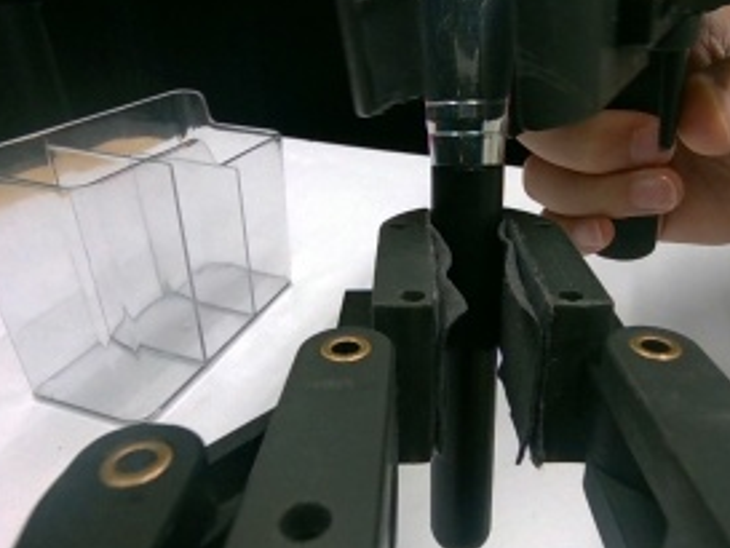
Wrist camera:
<question>Tell me the distance between the camera and the black handle near x=463, y=431.</question>
<answer>0.101 metres</answer>
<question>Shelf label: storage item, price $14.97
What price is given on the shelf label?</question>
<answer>The price given is $14.97.</answer>
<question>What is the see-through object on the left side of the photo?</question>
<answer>It is a clear plastic organizer with divided compartments.</answer>
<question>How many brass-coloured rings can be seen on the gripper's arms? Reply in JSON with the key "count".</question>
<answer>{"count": 3}</answer>
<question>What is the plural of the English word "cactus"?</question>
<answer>Cacti or cactuses</answer>
<question>Quick one: depth of point x=199, y=62?</question>
<answer>1.159 metres</answer>
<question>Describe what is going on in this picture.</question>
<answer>A black gripper is positioned around an upright black stick-like object with a shiny silver band, above a white surface. A clear plastic container with dividers stands on the left. On the right, a person's hand is holding a dark object, and the background is black.</answer>
<question>Would you say point x=469, y=6 is behind point x=22, y=121, depth-wise, from the camera's view? Reply YES or NO.</question>
<answer>NO</answer>
<question>Estimate the distance between the camera and point x=431, y=28.</question>
<answer>0.084 metres</answer>
